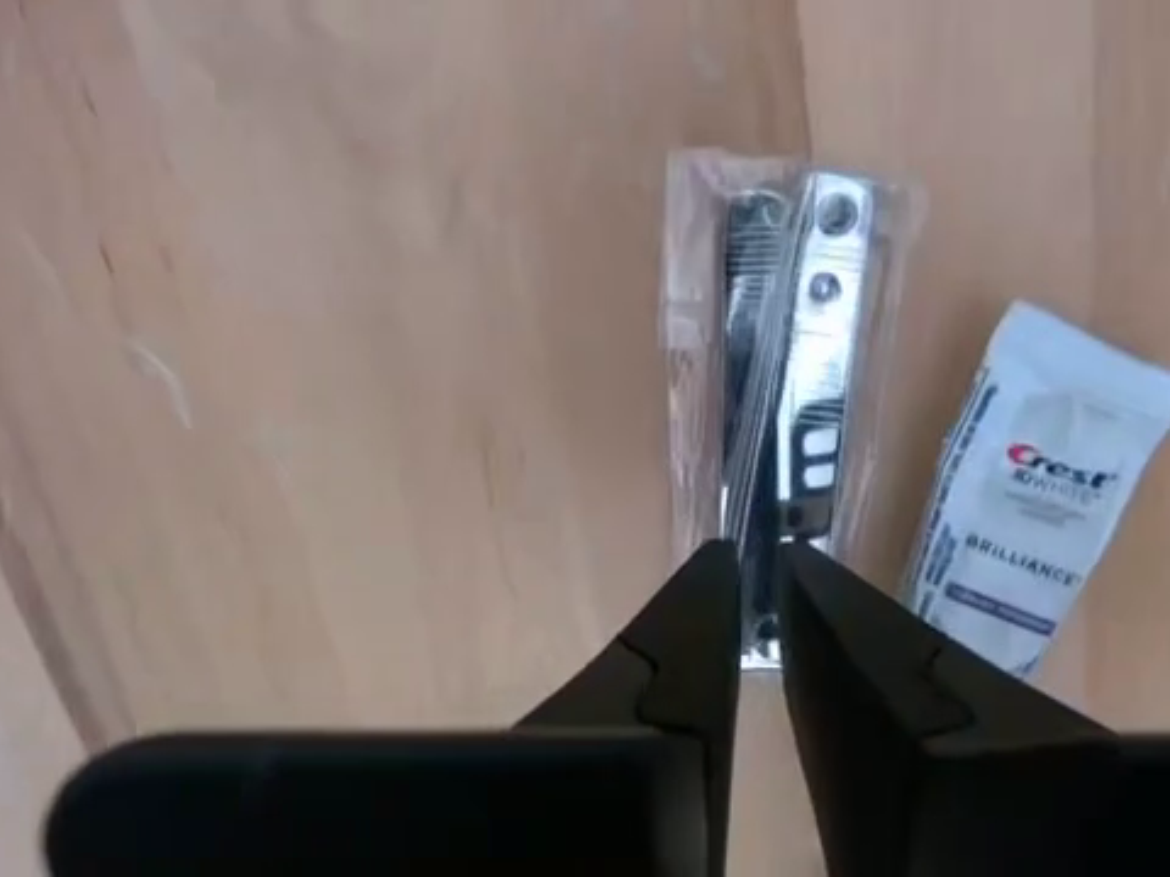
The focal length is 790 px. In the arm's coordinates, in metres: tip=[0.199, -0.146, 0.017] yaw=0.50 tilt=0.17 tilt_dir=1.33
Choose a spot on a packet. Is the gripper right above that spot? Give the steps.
Packet: pixel (786, 366)
Where the gripper would land: (735, 534)
Offset right in the image ≈ 0.007 m
Offset up in the image ≈ 0.028 m
Image right, in the arm's axes = (cos(yaw), sin(yaw)) = (cos(0.50), sin(0.50)) = (0.878, 0.479)
Image up, in the arm's axes = (-sin(yaw), cos(yaw)) = (-0.479, 0.878)
Move = offset right × image right + offset up × image up = 0.007 × (0.878, 0.479) + 0.028 × (-0.479, 0.878) = (-0.007, 0.028) m
New position = tip + move = (0.199, -0.146) + (-0.007, 0.028) = (0.192, -0.118) m
Length of the move = √((-0.007)² + 0.028²) = 0.029 m
Lined up (within 0.02 m)? 0.029 ≥ 0.02, so no
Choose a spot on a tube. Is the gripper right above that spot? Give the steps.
Tube: pixel (1042, 488)
Where the gripper would land: (735, 534)
Offset right in the image ≈ 0.049 m
Offset up in the image ≈ 0.009 m
Image right, in the arm's axes = (cos(yaw), sin(yaw)) = (cos(0.50), sin(0.50)) = (0.878, 0.479)
Image up, in the arm's axes = (-sin(yaw), cos(yaw)) = (-0.479, 0.878)
Move = offset right × image right + offset up × image up = 0.049 × (0.878, 0.479) + 0.009 × (-0.479, 0.878) = (0.039, 0.031) m
New position = tip + move = (0.199, -0.146) + (0.039, 0.031) = (0.238, -0.115) m
Length of the move = √(0.039² + 0.031²) = 0.050 m
Lined up (within 0.02 m)? 0.050 ≥ 0.02, so no
